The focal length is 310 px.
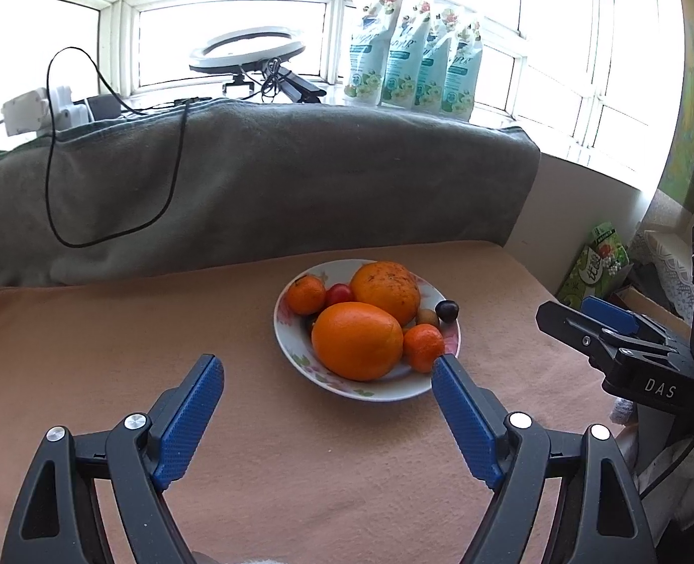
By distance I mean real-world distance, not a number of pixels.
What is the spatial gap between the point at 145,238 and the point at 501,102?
1.507 m

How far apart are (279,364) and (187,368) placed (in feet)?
0.285

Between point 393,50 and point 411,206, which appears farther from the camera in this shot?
point 393,50

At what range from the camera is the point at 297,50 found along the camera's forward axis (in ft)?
1.454

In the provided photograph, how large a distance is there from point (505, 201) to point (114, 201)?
52.1 centimetres

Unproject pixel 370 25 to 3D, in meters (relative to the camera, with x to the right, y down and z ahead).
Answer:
(0.046, -0.417, 0.375)

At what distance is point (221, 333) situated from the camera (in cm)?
28.4

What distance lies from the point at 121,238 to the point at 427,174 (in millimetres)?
368

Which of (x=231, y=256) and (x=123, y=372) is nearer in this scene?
(x=123, y=372)

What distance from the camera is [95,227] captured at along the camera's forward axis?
0.813 ft

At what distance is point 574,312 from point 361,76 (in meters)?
0.462

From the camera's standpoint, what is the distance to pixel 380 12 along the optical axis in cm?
35.0

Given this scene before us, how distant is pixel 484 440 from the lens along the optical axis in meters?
0.071

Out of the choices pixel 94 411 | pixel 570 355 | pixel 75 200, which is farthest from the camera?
pixel 570 355

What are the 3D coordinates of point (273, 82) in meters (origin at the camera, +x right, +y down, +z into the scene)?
(-0.091, -0.256, 0.329)

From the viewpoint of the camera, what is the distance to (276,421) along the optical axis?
0.225 m

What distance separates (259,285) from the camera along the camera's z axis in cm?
33.6

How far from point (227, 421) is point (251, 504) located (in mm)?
73

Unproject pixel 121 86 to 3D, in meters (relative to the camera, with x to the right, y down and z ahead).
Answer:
(-0.708, -0.625, 0.637)

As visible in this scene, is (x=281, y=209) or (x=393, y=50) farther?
(x=393, y=50)

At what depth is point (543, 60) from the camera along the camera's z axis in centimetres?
100.0

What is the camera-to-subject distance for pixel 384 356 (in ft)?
0.760

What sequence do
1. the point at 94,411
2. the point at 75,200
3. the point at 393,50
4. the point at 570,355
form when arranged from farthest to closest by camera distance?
the point at 393,50 > the point at 570,355 > the point at 75,200 > the point at 94,411
